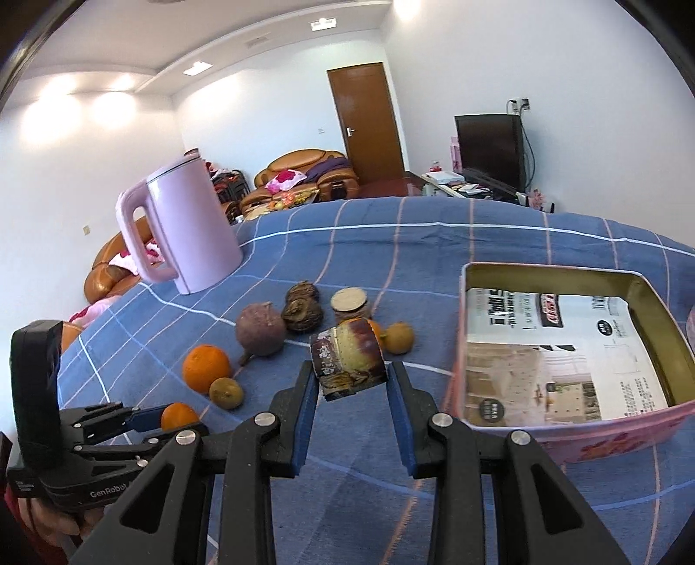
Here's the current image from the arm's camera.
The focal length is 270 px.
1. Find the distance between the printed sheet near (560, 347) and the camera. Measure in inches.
around 6.5 inches
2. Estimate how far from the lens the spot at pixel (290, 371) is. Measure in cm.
around 21.7 centimeters
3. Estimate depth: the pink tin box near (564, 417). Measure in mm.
around 121 millimeters
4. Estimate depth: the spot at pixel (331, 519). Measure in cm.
around 11.2 centimeters
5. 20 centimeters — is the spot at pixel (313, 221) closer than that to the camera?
no
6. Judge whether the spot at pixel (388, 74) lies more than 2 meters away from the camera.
yes
